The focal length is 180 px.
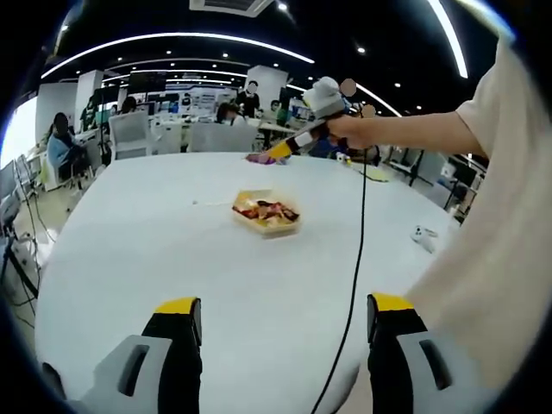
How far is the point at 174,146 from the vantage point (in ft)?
7.084

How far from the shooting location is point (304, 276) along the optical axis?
37.0cm

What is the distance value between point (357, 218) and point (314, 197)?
0.619ft

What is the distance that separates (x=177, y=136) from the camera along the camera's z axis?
6.963 ft

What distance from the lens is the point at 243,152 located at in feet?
3.720

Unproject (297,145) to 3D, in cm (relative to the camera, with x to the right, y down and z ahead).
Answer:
(3.2, -13.1, 33.7)

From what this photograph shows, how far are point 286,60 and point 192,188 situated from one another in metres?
5.172

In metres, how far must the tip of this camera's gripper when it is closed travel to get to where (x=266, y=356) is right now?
0.186

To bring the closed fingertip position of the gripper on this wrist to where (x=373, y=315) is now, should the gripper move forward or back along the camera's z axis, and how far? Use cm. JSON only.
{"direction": "back", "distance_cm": 4.4}

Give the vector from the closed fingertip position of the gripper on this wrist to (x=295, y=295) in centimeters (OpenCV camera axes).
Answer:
(3.1, 10.6, 20.0)

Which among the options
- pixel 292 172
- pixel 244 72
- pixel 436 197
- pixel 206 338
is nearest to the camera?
pixel 206 338

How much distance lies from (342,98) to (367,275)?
1.324ft

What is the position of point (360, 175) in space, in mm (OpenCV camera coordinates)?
(592, -281, 1253)

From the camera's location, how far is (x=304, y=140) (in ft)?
1.065

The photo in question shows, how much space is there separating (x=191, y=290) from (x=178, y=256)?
0.090 m

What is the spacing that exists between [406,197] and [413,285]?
95.2 centimetres

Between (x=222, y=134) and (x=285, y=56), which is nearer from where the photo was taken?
(x=222, y=134)

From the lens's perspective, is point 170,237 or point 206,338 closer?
point 206,338

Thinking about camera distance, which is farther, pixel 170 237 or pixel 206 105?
pixel 206 105

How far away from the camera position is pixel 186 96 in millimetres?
4301

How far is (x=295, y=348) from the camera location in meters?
0.231

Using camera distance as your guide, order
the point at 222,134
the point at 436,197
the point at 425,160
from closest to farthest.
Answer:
the point at 222,134
the point at 436,197
the point at 425,160

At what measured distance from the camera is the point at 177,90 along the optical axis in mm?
4082

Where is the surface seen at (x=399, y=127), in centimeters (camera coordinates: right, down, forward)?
(21.2, -15.3, 24.8)

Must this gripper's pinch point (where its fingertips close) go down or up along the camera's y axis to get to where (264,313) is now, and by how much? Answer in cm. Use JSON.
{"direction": "down", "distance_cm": 12.0}

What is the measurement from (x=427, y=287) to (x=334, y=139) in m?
0.496

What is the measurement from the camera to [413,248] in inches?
21.37
